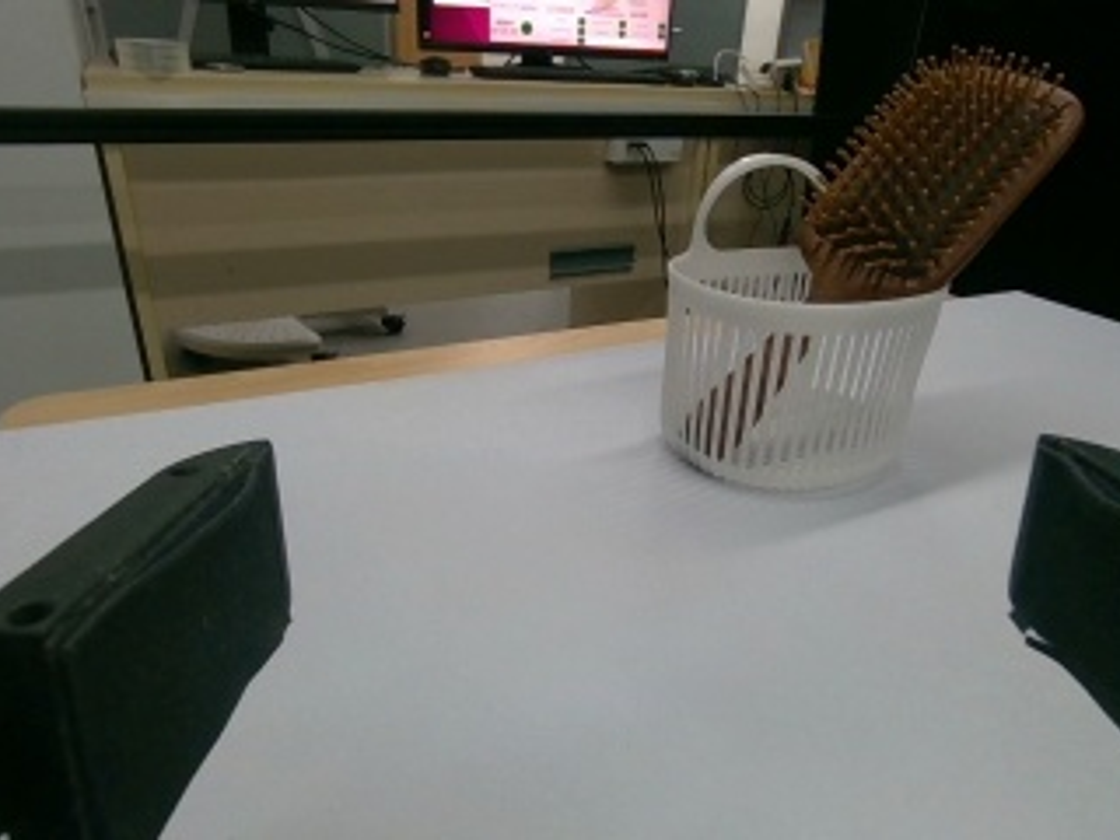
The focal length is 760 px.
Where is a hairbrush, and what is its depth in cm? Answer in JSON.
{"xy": [932, 166], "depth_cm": 33.6}
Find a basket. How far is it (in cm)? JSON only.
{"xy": [796, 372], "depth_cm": 32.1}
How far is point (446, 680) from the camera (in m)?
0.240
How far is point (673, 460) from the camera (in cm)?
37.9
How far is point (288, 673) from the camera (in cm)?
24.0
